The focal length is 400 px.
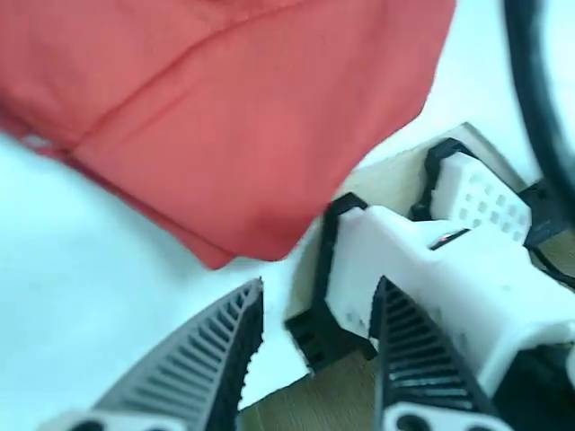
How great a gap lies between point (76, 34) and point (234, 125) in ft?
0.19

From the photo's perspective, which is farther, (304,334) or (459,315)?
(304,334)

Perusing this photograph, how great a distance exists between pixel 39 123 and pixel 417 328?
0.427 feet

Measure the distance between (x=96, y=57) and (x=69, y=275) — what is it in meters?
0.08

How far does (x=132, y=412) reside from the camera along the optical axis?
0.08 m

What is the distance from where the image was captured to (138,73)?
13.6 centimetres

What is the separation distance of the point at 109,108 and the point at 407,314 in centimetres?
11.5

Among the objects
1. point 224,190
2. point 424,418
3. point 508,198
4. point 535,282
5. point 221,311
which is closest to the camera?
point 424,418

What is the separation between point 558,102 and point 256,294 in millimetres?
174

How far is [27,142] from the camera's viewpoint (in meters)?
0.14

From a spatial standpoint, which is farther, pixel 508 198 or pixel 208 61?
pixel 508 198

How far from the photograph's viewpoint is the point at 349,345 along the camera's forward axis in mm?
213

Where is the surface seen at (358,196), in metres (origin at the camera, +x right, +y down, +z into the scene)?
(0.032, -0.009, 0.188)

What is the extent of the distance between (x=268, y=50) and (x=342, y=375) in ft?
0.56

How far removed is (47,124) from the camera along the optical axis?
13.1 centimetres

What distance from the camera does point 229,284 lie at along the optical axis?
183mm

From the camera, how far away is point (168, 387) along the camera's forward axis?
0.278 ft

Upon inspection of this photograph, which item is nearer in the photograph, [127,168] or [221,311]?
[221,311]

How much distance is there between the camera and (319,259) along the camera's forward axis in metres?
0.19

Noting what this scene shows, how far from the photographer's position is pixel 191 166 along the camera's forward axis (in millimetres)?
152

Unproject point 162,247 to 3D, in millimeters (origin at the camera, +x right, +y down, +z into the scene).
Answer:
(-52, 13, 167)

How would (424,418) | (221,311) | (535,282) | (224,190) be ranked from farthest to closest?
(224,190) > (535,282) > (221,311) > (424,418)

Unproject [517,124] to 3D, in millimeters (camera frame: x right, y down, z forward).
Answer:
(108, -43, 193)
